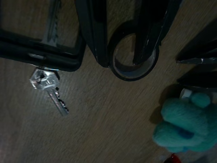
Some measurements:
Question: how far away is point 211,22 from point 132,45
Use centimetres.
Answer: 8.7 cm

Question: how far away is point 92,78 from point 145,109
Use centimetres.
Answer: 8.4 cm

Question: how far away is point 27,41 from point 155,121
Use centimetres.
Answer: 17.9 cm

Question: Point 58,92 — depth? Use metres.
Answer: 0.135 m

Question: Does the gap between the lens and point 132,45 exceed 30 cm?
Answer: nope

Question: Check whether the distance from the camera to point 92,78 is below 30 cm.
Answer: yep

